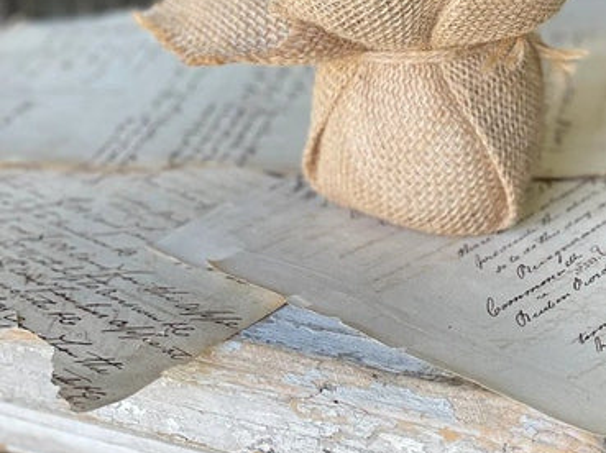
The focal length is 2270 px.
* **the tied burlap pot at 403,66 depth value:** 28 in.
